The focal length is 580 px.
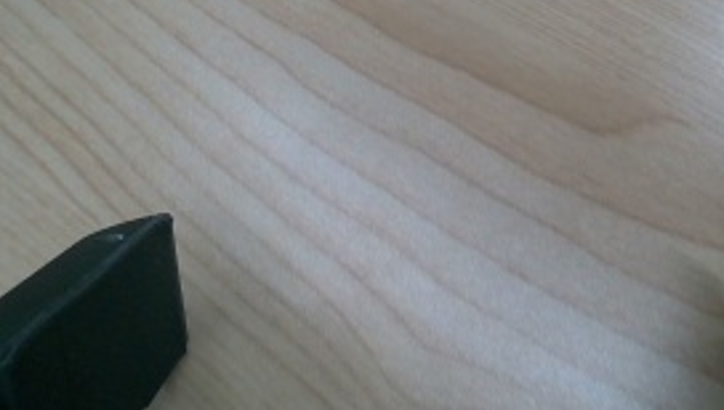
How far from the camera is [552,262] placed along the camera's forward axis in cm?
9.9

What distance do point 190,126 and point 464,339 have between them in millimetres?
67

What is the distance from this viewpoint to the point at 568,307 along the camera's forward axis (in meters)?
0.10

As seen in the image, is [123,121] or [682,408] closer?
[682,408]

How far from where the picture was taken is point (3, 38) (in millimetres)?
132

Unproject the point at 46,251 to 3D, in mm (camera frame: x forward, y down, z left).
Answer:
(108, 8, 56)

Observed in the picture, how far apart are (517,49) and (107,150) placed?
0.280 ft

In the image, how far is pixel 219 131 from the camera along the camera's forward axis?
0.12 metres

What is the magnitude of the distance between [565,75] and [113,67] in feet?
0.31

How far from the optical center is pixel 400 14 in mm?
127

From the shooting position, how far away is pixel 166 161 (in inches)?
4.50

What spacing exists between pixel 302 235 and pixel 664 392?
0.07 metres

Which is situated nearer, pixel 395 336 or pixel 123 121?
pixel 395 336

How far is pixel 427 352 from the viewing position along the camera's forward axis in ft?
0.31

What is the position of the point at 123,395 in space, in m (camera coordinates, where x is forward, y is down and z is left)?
(0.073, 0.023, 0.029)

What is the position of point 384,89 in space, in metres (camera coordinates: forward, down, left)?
(0.118, -0.024, -0.005)

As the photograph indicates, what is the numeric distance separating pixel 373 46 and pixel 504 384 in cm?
7.3

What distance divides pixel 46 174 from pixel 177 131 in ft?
0.08

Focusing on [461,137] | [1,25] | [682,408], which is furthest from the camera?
[1,25]

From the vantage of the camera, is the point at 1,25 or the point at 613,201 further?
the point at 1,25

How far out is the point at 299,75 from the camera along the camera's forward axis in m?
0.12

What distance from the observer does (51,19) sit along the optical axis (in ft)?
0.44

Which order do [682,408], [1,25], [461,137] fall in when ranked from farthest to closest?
[1,25] → [461,137] → [682,408]
